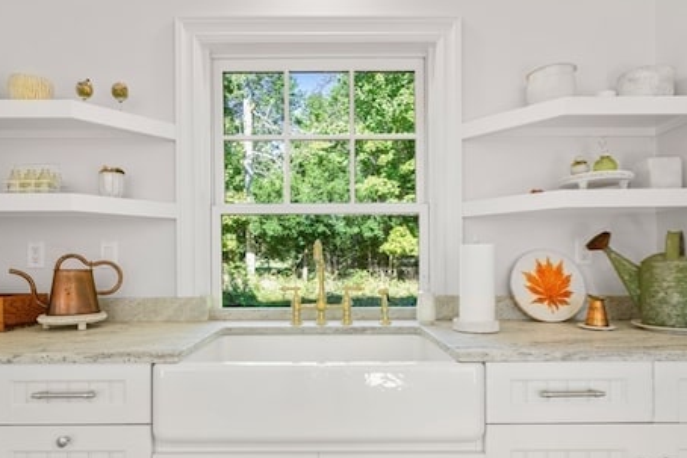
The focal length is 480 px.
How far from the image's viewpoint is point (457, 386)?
1.42 m

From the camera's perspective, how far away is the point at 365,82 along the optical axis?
237 centimetres

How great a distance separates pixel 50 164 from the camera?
2132 millimetres

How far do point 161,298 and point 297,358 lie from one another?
2.21 feet

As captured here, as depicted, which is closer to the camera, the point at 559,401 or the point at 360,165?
the point at 559,401

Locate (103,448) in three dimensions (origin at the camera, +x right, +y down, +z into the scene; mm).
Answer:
(-711, 651, 1367)

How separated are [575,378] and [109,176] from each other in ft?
6.19

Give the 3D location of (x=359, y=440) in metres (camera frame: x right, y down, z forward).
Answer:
(0.05, 0.63, 1.39)

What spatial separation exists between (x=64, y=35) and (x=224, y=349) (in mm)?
1555

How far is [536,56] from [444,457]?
176 centimetres

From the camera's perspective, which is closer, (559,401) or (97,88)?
(559,401)

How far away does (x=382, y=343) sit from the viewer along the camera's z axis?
1.98m

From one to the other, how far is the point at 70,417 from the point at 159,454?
0.93 feet

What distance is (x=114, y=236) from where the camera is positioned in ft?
7.00

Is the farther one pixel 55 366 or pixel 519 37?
pixel 519 37

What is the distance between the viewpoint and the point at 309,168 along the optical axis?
7.62ft

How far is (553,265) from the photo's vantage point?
2149 millimetres

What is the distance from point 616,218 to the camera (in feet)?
7.25

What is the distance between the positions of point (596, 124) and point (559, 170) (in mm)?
234

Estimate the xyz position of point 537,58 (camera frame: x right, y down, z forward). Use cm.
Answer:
(86, -75, 224)

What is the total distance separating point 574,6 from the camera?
2.27 meters
